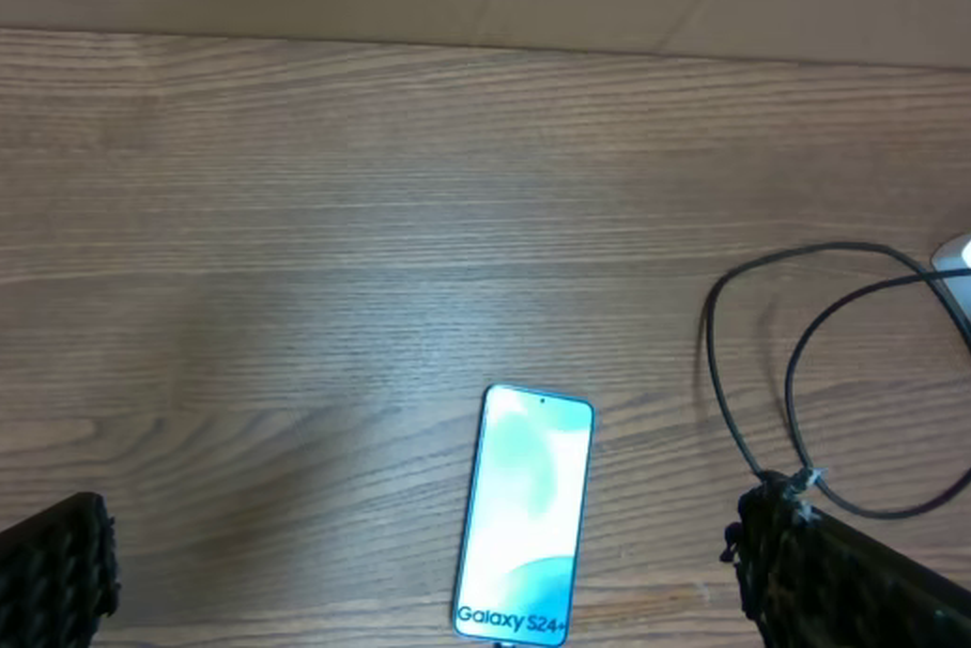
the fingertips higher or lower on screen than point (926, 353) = lower
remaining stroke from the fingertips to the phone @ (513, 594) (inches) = 7.7
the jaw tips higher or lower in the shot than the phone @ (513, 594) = higher
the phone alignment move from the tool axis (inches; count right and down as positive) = 2.6, 10.1
